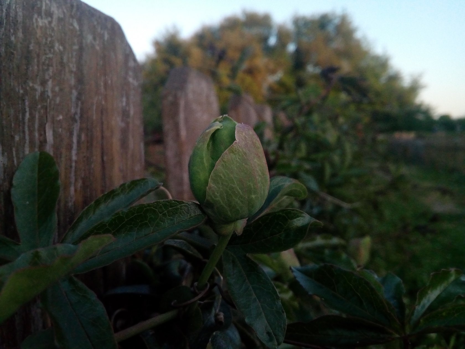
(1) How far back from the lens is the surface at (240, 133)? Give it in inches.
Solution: roughly 4.4 inches
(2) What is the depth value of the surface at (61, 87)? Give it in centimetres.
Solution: roughly 15.3 centimetres
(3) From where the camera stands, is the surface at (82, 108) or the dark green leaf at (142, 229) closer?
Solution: the dark green leaf at (142, 229)
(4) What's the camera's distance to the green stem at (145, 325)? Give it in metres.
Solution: roughly 0.135 metres
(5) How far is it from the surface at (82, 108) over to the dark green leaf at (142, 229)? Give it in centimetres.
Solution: roughly 6.3 centimetres
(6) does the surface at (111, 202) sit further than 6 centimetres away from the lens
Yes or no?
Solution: yes
